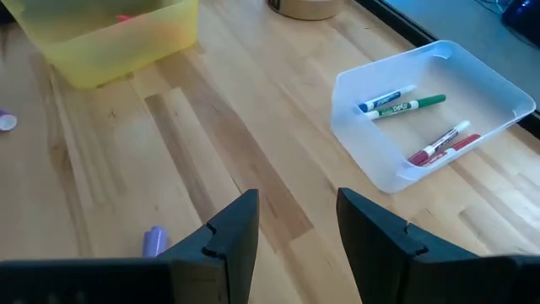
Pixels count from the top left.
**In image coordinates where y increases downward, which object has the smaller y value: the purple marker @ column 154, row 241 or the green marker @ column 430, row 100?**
the green marker

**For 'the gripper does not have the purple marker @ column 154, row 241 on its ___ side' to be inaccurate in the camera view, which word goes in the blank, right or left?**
left

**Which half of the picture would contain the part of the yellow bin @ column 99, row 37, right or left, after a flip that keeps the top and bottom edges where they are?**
right

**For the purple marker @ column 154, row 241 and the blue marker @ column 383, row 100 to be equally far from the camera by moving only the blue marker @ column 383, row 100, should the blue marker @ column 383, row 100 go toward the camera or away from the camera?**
toward the camera

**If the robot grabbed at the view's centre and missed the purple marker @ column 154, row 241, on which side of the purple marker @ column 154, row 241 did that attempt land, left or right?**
right

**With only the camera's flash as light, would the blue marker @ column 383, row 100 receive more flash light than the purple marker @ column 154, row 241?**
no

